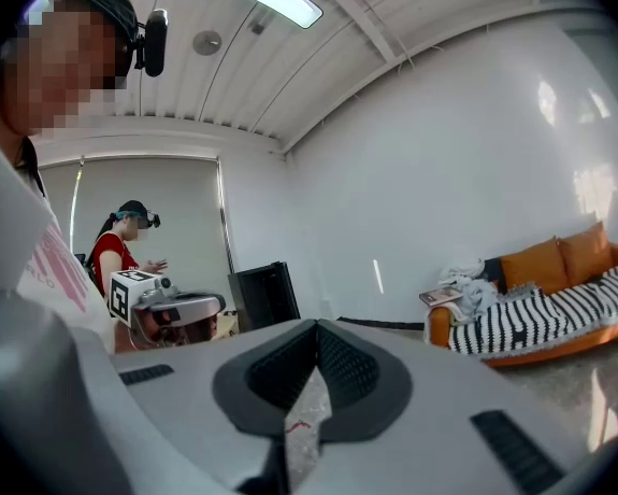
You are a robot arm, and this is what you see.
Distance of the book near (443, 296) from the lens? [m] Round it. about 0.8 meters
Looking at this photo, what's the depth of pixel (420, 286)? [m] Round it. about 1.3 meters
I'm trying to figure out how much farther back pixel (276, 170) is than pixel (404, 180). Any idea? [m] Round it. about 1.0 meters
